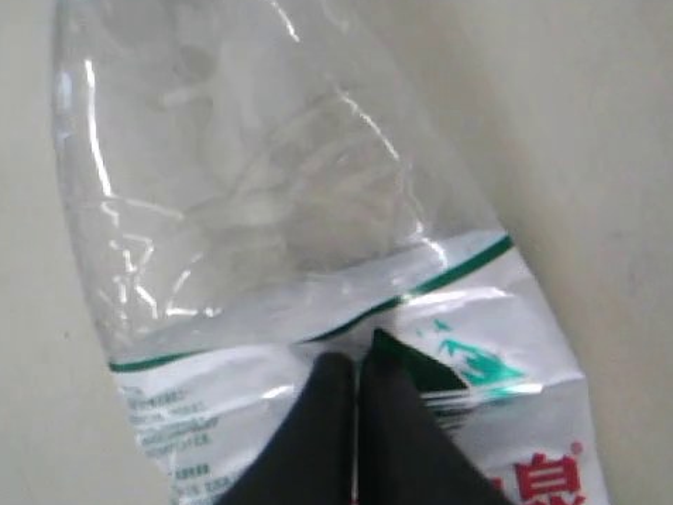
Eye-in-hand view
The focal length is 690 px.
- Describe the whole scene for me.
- A plastic packet lies on a plain pale surface, with a clear, crinkled upper part and a white printed lower part carrying green and red markings. Dark gripper fingers reach in from the bottom edge and cover part of the print. Nothing else is on the visible surface.
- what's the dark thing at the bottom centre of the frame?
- It looks like the tips of the gripper's dark fingers, close together with a thin line between them.
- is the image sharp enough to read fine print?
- No, it's soft and blurry, so the small print is illegible.
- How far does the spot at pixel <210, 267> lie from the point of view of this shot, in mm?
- Around 150 millimetres.
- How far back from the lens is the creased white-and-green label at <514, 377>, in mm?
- Around 114 millimetres.
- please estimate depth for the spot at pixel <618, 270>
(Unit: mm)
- Around 110 millimetres.
